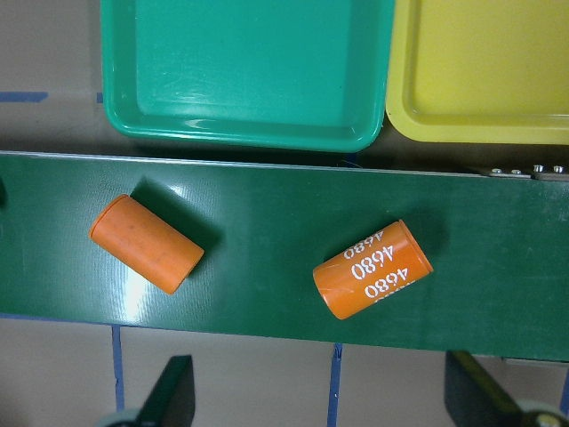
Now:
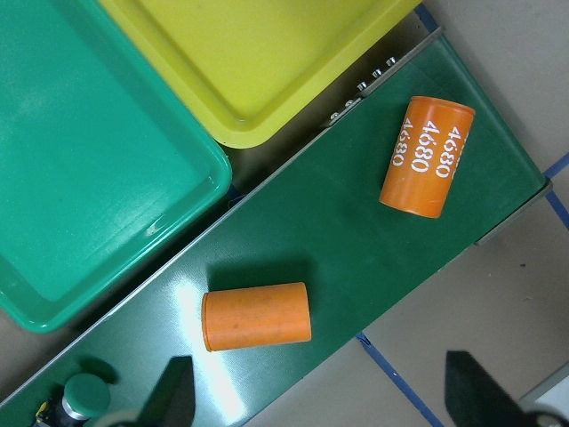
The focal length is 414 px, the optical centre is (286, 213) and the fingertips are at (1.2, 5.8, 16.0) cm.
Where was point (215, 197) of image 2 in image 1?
[340, 147]
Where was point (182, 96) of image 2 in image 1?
[393, 50]
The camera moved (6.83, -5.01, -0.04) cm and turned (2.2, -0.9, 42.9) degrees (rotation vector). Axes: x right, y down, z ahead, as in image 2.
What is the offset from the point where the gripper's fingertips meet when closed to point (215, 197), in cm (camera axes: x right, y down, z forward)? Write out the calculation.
Same point in image 1: (340, 147)
Lens distortion: small
With the camera's turn undone = (340, 147) rotated by (-2.2, 0.9, -42.9) degrees = (292, 140)
Shift in x = 292 - 215 = 77 px
Pixels from centre = 292 - 286 = 6 px
Depth = (focal length * move right - pixels from centre * move ahead) / shift = (414 * 6.83 - 6 * (-0.04)) / 77 = (2827.62 - (-0.24)) / 77 = 2827.86 / 77 = 36.7 cm
Right of the camera = (x - centre x) * depth / focal length = (215 - 286) * 36.7 / 414 = -6.3 cm
Down from the camera = (y - centre y) * depth / focal length = (197 - 213) * 36.7 / 414 = -1.4 cm
From the fingertips = (right, down, depth) - fingertips = (-6.3, -1.4, 36.7) - (1.2, 5.8, 16.0) = (-7.5, -7.2, 20.7) cm
Would closing now pinch that exact spot? no
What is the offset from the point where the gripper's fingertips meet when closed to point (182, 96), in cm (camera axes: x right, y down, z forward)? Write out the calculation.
Same point in image 1: (393, 50)
Lens distortion: small
With the camera's turn undone = (393, 50) rotated by (-2.2, 0.9, -42.9) degrees = (265, 36)
Shift in x = 265 - 182 = 83 px
Pixels from centre = 265 - 286 = -21 px
Depth = (focal length * move right - pixels from centre * move ahead) / shift = (414 * 6.83 - (-21) * (-0.04)) / 83 = (2827.62 - 0.84) / 83 = 2826.78 / 83 = 34.1 cm
Right of the camera = (x - centre x) * depth / focal length = (182 - 286) * 34.1 / 414 = -8.6 cm
Down from the camera = (y - centre y) * depth / focal length = (96 - 213) * 34.1 / 414 = -9.6 cm
From the fingertips = (right, down, depth) - fingertips = (-8.6, -9.6, 34.1) - (1.2, 5.8, 16.0) = (-9.8, -15.4, 18.1) cm
Would closing now pinch that exact spot? no
